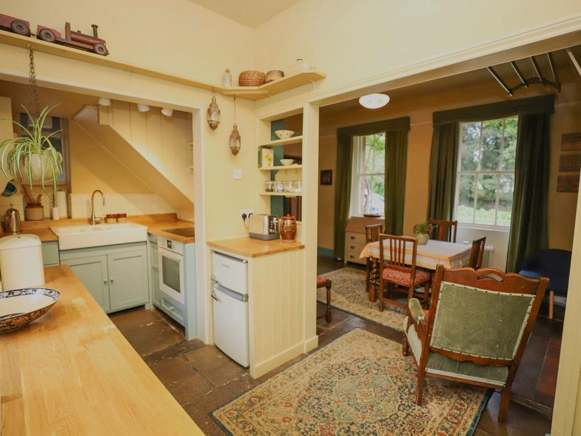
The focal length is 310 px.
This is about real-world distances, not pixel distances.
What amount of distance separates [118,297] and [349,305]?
8.30ft

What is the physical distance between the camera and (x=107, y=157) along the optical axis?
375cm

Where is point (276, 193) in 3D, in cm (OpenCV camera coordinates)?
(-13, -21, 268)

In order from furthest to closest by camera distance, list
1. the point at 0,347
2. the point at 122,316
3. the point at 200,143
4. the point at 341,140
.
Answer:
1. the point at 341,140
2. the point at 122,316
3. the point at 200,143
4. the point at 0,347

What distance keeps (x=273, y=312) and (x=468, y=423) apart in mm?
1366

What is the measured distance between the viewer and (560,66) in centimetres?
346

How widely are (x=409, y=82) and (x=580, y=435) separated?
200 cm

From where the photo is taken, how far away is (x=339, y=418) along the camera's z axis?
1.84 metres

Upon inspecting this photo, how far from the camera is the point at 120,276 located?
318 centimetres

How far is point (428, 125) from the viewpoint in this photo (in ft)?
15.1

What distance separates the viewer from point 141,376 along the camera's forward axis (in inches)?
39.1

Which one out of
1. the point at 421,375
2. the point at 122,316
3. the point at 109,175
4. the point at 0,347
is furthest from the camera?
the point at 109,175

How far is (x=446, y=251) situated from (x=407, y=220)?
165 centimetres

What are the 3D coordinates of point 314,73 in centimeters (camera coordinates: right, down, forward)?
(17, -101, 214)

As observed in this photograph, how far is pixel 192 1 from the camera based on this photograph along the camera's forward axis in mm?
2345

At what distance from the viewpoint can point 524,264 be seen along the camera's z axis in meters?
3.65

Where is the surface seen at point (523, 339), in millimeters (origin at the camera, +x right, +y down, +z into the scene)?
(1272, 663, 1687)

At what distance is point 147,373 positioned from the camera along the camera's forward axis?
3.33 ft

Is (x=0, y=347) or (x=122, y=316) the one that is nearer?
(x=0, y=347)

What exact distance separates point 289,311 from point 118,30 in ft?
7.64

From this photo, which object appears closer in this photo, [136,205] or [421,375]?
[421,375]

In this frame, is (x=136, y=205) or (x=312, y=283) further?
(x=136, y=205)

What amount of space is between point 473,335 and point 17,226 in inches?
150
